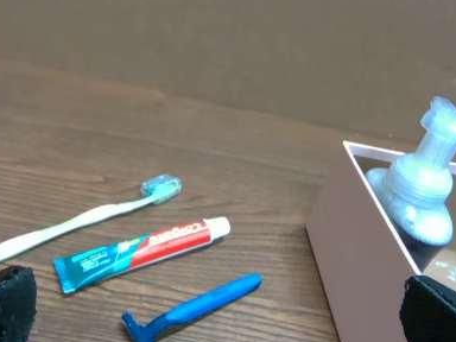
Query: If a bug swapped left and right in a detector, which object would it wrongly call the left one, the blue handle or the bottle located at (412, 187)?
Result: The bottle
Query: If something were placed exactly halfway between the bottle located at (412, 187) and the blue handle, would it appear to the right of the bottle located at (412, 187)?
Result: No
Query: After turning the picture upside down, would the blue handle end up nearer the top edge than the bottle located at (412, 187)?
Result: Yes
